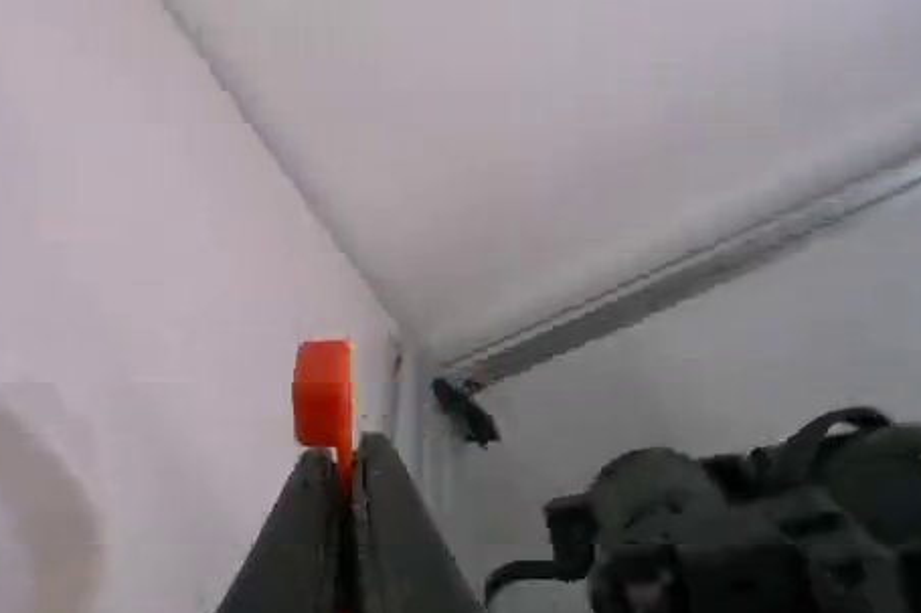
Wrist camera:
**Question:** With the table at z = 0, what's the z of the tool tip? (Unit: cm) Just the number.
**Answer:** 29.9

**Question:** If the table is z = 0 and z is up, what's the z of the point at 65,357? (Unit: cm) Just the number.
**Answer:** 0.0

